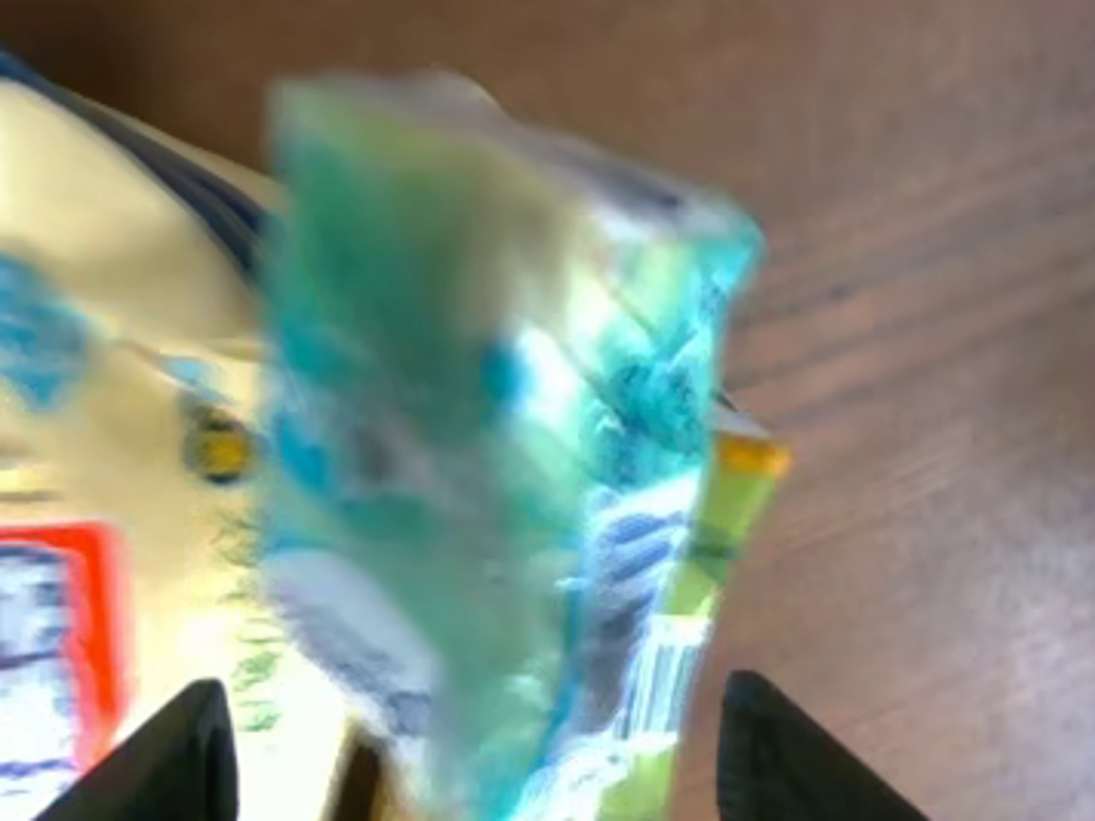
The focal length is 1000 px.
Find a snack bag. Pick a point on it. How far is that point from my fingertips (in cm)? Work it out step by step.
Where the fingertips would meet: at (474, 731), depth ≈ 9.5 cm
Snack bag: at (502, 278), depth ≈ 9.8 cm
Ahead = object depth - fingertip depth = 9.8 - 9.5 = 0.3 cm
Right of the fingertips ≈ 0.3 cm
Down from the fingertips ≈ -4.3 cm
Straight-line distance = sqrt(ahead^2 + right^2 + down^2) = sqrt(0.3^2 + 0.3^2 + (-4.3)^2) = 4.3 cm
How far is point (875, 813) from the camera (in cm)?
6.9
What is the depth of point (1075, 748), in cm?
21.1
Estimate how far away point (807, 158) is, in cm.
18.2
